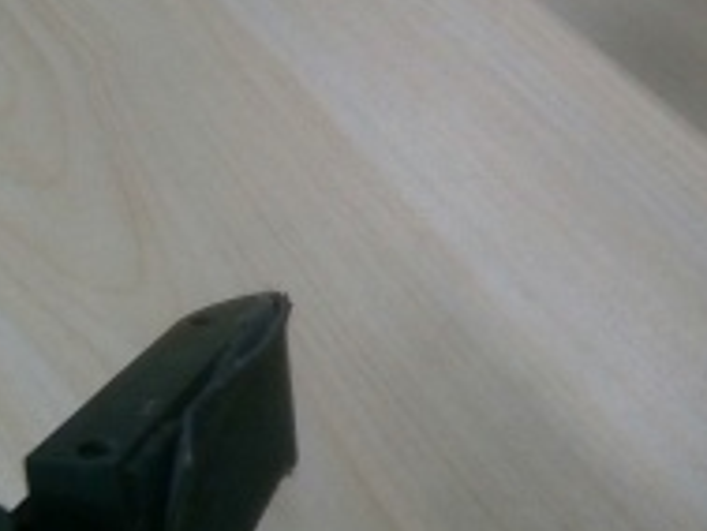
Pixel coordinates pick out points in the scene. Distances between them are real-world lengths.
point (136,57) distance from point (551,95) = 85 millimeters.
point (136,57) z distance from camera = 178 millimeters.
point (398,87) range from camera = 160 millimeters.
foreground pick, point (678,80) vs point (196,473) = Point (196,473).
